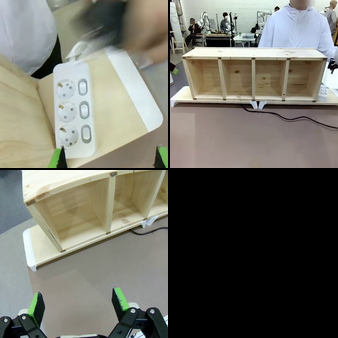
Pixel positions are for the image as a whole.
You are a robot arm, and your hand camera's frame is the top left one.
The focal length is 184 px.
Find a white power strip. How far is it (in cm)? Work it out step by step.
Pixel: (73, 109)
Edges: (69, 61), (76, 157)
Size in the image = √((76 - 69)² + (157 - 61)²) = 96 px
Real size ≈ 17.3 cm
Depth = focal length × real size / size in the image = 184 × 17.3 / 96 = 33.2 cm
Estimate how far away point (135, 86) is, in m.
0.359
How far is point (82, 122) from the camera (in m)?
0.314
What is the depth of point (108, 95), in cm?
35.9
